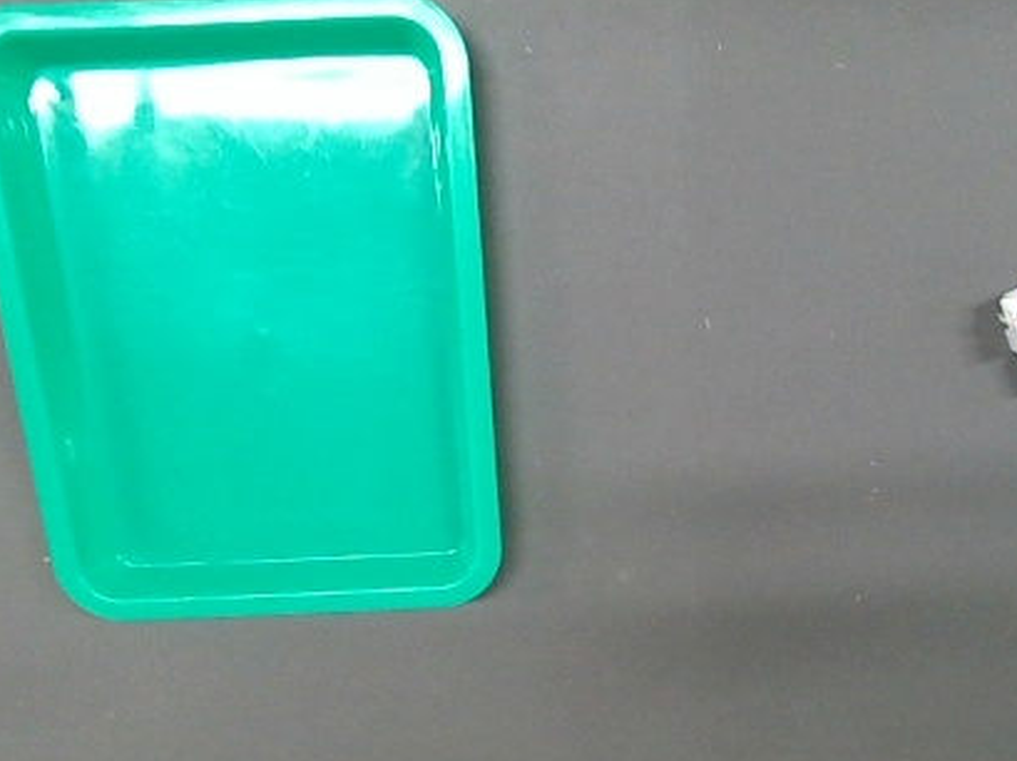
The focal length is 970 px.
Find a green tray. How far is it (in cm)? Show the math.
Position in the image: (225, 312)
Opposite edges: (207, 1), (250, 614)
Size in the image = sqrt((250 - 207)**2 + (614 - 1)**2) = 615 px
Actual size ~ 33.0 cm
Depth = focal length * actual size / size in the image = 970 * 33.0 / 615 = 52.0 cm
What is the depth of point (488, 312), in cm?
54.8
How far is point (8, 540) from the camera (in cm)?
58.4
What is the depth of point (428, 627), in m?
0.604
